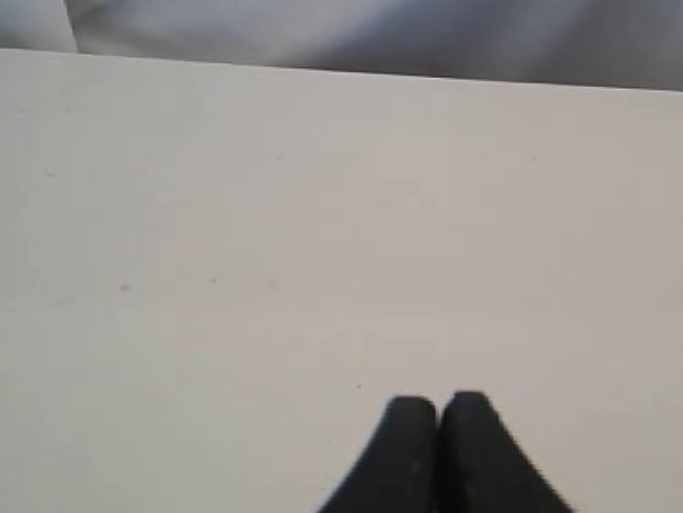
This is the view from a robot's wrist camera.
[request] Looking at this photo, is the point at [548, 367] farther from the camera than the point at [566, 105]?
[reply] nope
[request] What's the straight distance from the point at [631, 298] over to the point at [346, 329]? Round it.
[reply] The vector from the point at [631, 298] to the point at [346, 329] has a length of 15 centimeters.
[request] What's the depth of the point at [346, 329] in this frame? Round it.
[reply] The distance between the lens and the point at [346, 329] is 43 centimeters.
